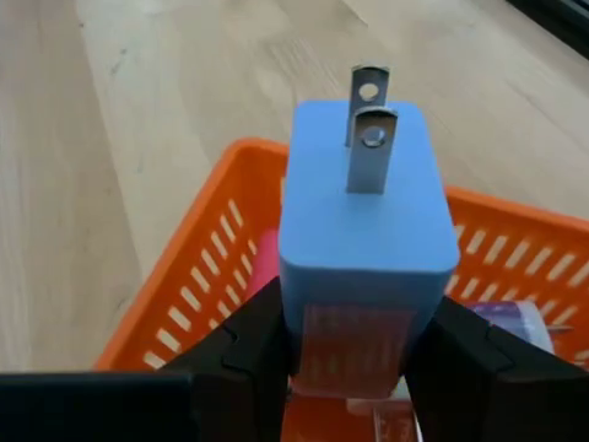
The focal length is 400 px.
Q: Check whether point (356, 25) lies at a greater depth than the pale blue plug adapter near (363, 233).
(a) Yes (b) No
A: a
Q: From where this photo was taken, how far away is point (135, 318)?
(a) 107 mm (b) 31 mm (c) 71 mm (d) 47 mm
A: a
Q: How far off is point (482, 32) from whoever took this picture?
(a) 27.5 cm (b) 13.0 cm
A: a
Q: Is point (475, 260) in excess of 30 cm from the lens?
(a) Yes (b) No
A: b
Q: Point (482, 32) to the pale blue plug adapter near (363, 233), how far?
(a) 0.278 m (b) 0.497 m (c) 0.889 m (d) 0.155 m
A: a
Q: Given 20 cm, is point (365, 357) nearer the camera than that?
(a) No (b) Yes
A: b
